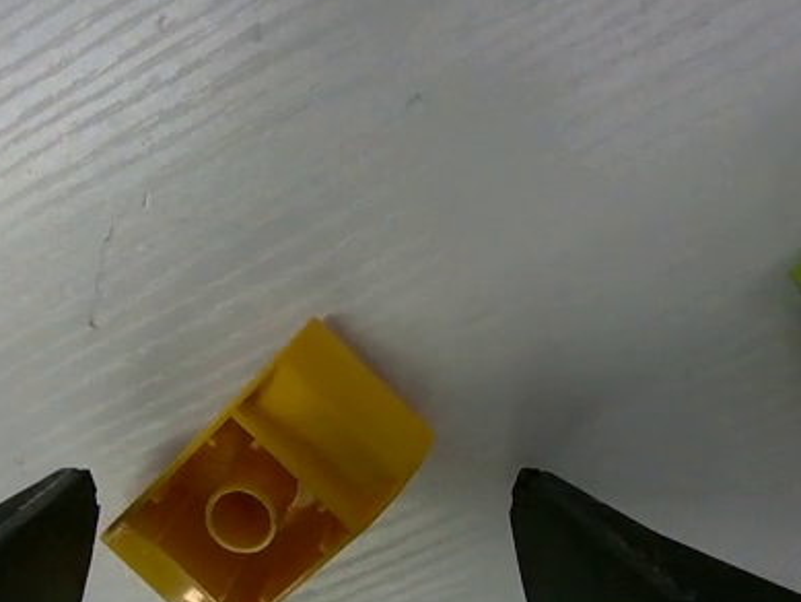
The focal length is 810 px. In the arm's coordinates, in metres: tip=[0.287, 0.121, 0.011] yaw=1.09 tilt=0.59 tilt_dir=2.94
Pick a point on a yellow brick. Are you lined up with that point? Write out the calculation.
Yellow brick: at (272, 481)
Where the gripper would land: (300, 489)
Gap right in the image ≈ -0.005 m
Gap up in the image ≈ 0.002 m
Image right, in the arm's axes = (cos(yaw), sin(yaw)) = (cos(1.09), sin(1.09)) = (0.462, 0.887)
Image up, in the arm's axes = (-sin(yaw), cos(yaw)) = (-0.887, 0.462)
Move = gap right * image right + gap up * image up = -0.005 * (0.462, 0.887) + 0.002 * (-0.887, 0.462) = (-0.004, -0.004) m
Goal = tip + move = (0.287, 0.121) + (-0.004, -0.004) = (0.283, 0.117) m
Length of the move = sqrt((-0.004)^2 + (-0.004)^2) = 0.006 m
Lined up (within 0.02 m)? 0.006 < 0.02, so yes
